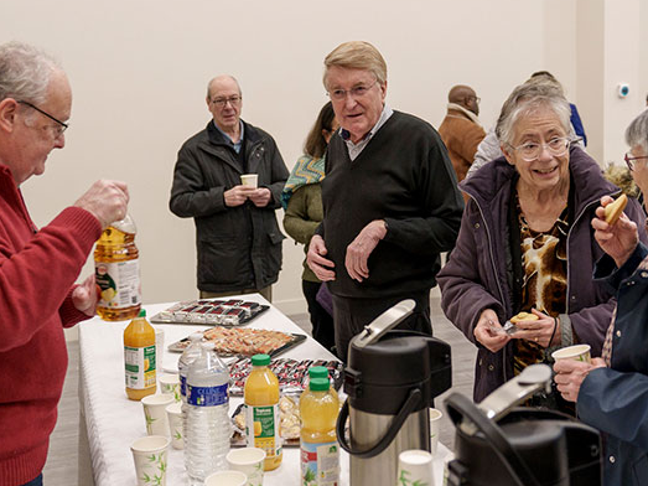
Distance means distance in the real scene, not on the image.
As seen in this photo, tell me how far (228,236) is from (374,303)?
1569mm

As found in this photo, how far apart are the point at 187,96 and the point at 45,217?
1266 mm

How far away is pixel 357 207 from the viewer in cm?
262

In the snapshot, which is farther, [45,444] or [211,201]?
[211,201]

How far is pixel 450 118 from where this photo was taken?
18.0 feet

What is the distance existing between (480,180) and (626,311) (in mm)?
745

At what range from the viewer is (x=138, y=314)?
223 centimetres

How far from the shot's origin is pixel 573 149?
2140 millimetres

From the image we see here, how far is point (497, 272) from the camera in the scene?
7.11ft

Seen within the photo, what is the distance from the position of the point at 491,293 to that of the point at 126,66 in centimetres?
397

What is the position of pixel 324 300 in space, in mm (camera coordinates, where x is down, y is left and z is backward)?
(244, -1, -3428)

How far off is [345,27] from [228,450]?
4763 millimetres

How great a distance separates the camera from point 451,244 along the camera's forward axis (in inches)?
101

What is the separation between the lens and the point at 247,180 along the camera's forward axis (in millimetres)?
3920

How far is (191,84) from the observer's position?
5.62 meters

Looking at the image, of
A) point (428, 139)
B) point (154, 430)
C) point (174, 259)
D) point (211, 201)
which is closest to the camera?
point (154, 430)

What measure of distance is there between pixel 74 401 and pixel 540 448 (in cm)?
376

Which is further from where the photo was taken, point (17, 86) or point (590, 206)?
point (590, 206)

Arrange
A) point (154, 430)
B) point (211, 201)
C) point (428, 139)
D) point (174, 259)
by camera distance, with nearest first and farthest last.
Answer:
1. point (154, 430)
2. point (428, 139)
3. point (211, 201)
4. point (174, 259)

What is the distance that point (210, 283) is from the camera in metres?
4.10

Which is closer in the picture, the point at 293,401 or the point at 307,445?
the point at 307,445

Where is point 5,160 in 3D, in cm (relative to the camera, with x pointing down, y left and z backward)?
(-16, 63, -161)

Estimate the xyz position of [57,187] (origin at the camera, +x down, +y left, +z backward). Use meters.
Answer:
(-0.37, 1.78, -5.42)
